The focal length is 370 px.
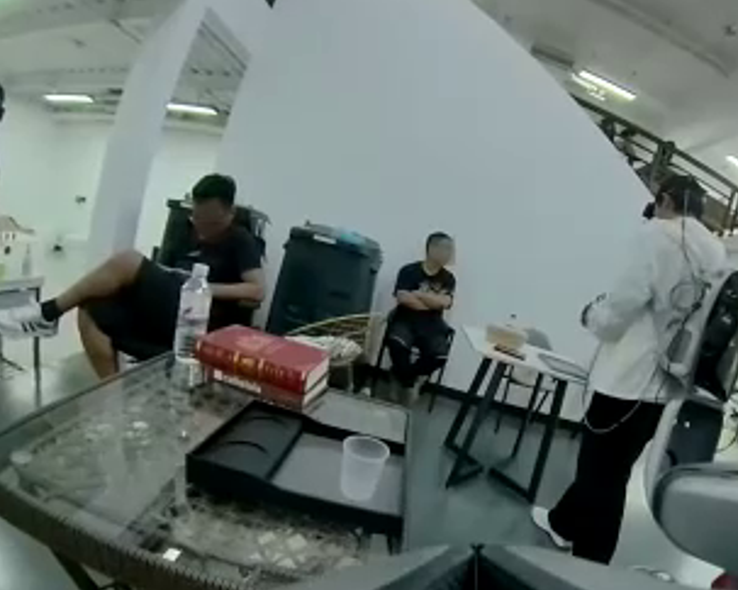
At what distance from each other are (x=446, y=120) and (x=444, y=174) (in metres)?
0.441

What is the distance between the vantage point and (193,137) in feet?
15.759

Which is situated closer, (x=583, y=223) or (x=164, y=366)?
(x=164, y=366)

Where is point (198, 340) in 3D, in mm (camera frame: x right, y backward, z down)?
(-379, -813, 89)

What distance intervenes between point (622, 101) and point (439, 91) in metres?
4.116

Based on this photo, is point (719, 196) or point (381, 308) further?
point (719, 196)

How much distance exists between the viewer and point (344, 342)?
1.938 meters

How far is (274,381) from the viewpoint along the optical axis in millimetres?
778

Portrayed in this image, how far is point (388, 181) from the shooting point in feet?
9.553

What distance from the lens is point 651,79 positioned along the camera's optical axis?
448.3 cm

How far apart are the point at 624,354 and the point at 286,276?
1911mm

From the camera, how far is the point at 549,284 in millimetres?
2762

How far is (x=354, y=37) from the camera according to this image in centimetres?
290.8

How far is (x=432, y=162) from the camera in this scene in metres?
2.864

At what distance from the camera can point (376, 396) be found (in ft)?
8.431

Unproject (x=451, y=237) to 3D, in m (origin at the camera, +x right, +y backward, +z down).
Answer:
(0.629, -2.853, -0.459)

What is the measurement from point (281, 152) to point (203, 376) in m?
2.588

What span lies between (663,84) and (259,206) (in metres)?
6.121

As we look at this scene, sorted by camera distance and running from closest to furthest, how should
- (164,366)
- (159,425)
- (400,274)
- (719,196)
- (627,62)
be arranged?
(159,425) → (164,366) → (400,274) → (719,196) → (627,62)

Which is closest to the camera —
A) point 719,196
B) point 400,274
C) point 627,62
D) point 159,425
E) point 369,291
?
point 159,425

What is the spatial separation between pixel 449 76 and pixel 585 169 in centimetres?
133.6

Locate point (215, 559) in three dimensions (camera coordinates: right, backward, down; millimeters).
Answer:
(-184, -339, 275)

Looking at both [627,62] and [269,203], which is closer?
[269,203]
